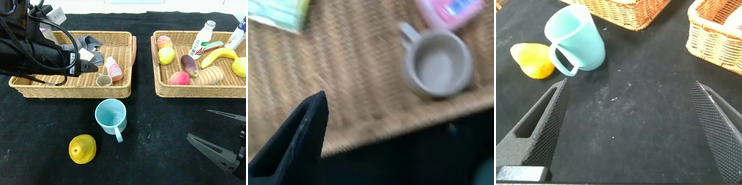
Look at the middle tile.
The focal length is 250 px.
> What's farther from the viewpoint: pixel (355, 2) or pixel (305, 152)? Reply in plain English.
Of pixel (355, 2) and pixel (305, 152), the one with the larger depth is pixel (355, 2).
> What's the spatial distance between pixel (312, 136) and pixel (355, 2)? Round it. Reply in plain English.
Pixel (312, 136) and pixel (355, 2) are 7 inches apart.
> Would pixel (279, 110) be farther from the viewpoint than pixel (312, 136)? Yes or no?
yes
